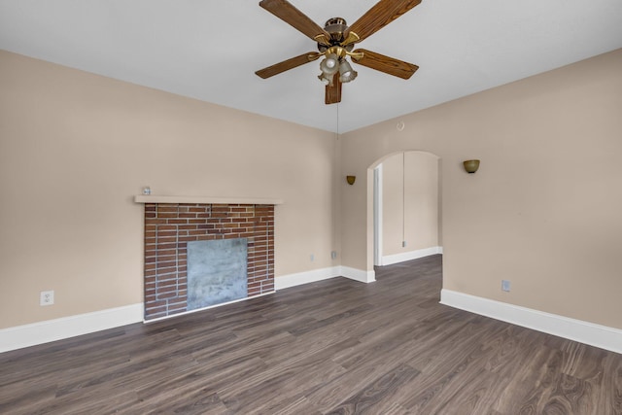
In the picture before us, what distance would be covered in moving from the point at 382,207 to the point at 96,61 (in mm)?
4845

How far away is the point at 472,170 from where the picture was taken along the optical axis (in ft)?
10.2

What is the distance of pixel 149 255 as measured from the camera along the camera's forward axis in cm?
299

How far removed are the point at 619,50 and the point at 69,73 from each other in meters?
5.01

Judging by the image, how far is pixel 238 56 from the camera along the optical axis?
244 centimetres

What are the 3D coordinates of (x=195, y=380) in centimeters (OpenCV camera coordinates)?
(-84, 125, 196)

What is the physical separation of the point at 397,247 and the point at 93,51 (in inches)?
225

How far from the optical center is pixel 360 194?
15.1ft

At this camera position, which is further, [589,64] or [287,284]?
[287,284]

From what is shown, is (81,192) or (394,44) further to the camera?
(81,192)

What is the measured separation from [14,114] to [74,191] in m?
0.79

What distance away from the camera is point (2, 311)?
7.70 feet

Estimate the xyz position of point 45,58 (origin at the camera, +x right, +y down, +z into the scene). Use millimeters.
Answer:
(-2451, -1371, 2492)

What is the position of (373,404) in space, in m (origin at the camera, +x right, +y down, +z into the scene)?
(0.40, 1.26, 1.72)

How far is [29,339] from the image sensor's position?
2426 mm

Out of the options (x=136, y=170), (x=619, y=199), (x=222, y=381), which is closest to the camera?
(x=222, y=381)

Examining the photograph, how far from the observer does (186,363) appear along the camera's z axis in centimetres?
218

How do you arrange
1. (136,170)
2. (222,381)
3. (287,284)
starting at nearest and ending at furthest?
(222,381) → (136,170) → (287,284)

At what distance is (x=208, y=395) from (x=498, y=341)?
2505mm

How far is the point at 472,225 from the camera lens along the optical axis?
3.21 metres

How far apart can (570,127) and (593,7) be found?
42.7 inches

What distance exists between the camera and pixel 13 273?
7.82 feet

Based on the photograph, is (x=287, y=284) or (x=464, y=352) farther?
(x=287, y=284)
